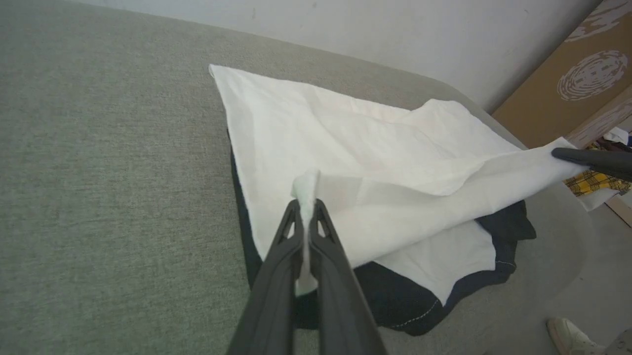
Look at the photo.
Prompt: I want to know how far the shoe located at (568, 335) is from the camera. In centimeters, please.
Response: It's roughly 61.9 centimeters from the lens.

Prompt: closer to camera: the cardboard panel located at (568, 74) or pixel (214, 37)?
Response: Going with pixel (214, 37).

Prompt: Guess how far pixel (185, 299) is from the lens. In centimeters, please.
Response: Somewhere near 13.0 centimeters.

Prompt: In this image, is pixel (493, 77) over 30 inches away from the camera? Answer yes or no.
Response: Yes.

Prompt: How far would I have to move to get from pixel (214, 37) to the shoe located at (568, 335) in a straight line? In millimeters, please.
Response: roughly 1082 millimeters

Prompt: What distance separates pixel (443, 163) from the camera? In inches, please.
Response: Roughly 8.6 inches from the viewpoint.

